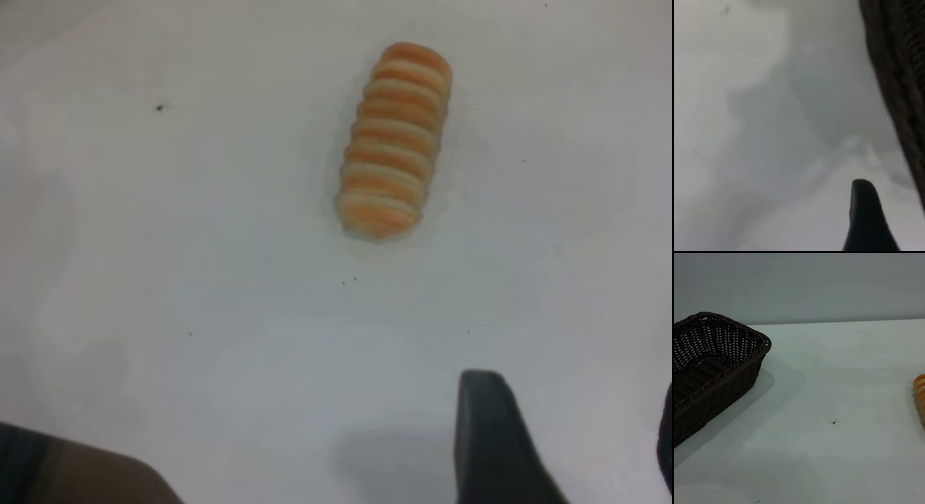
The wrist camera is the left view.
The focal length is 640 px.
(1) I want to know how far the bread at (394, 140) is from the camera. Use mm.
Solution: 434 mm
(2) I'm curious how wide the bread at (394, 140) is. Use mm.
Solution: 62 mm
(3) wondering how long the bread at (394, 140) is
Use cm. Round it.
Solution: 14 cm
